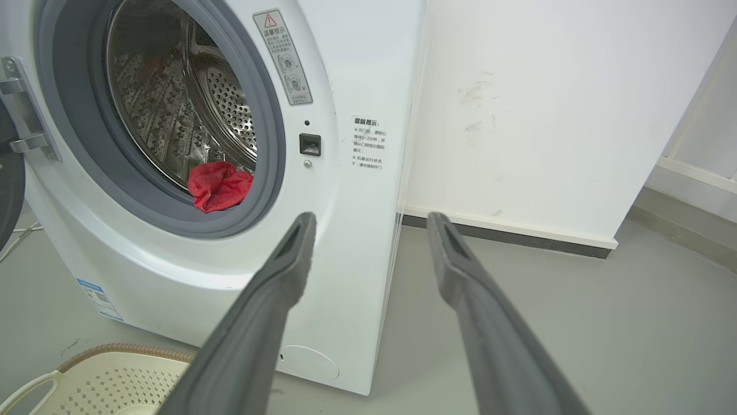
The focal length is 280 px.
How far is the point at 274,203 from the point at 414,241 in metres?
0.664

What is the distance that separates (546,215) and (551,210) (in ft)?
0.065

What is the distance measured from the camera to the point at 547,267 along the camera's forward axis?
2.811 ft

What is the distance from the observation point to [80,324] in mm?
608

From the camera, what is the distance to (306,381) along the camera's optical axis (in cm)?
54.5

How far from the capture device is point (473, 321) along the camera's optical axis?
0.072 meters

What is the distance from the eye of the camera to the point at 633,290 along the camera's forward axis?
783 mm

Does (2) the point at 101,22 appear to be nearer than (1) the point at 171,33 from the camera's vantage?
Yes

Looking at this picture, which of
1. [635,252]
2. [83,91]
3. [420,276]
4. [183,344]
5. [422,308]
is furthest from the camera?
[635,252]

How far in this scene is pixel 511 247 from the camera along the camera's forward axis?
93.1 cm

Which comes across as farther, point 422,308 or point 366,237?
point 422,308

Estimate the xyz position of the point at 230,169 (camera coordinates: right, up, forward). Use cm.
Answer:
(-25.7, 6.6, 53.4)

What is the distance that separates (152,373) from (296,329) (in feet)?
0.819

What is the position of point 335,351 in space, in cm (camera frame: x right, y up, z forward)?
(-4.9, -23.6, 45.2)

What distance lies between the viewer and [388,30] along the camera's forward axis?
8.42 inches

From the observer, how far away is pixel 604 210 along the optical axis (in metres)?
0.813

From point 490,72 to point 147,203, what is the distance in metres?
0.781
